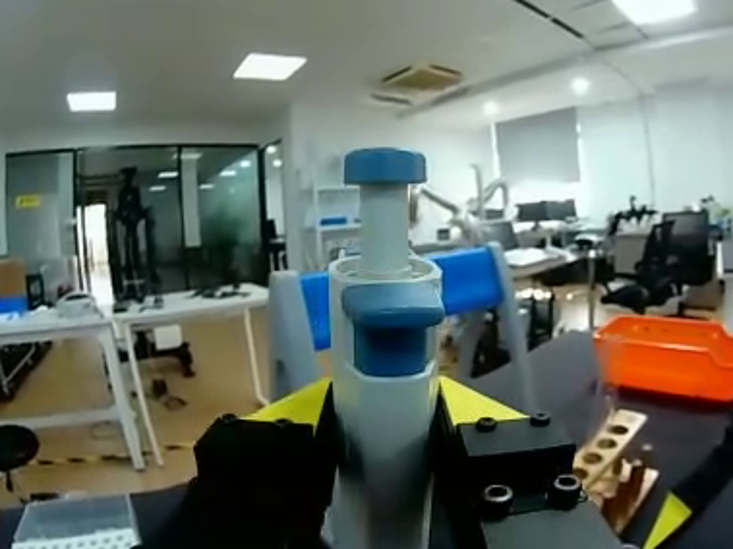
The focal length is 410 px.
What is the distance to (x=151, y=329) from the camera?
9.544 feet

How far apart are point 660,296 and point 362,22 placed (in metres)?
2.955

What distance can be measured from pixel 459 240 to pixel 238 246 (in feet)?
11.827

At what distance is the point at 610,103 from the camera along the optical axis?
4.533 m

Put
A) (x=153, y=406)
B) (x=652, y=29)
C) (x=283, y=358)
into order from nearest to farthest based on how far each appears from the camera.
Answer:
1. (x=283, y=358)
2. (x=153, y=406)
3. (x=652, y=29)

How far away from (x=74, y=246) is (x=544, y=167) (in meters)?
6.900

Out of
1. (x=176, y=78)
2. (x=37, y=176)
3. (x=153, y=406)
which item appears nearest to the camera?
(x=153, y=406)

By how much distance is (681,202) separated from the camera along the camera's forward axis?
12.916 feet

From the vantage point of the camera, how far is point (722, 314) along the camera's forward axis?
2.628 metres

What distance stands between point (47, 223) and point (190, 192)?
2.242 metres

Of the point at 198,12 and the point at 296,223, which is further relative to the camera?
the point at 296,223

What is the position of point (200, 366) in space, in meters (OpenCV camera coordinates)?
(-1.319, 0.755, 3.041)

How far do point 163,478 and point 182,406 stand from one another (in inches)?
31.69

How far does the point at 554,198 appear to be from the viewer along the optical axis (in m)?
5.582

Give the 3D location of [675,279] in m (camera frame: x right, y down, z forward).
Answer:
(2.264, 0.104, 2.405)

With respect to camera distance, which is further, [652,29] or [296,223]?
[296,223]

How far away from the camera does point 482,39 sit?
3167 mm

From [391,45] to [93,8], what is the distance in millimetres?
2579

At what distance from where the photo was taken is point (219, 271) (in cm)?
589.3

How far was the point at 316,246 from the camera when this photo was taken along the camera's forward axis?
500.2 centimetres

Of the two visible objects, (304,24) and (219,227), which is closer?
(304,24)

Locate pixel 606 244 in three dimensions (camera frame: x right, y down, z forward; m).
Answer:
(1.609, -0.166, 2.429)

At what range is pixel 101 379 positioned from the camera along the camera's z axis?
2.636m
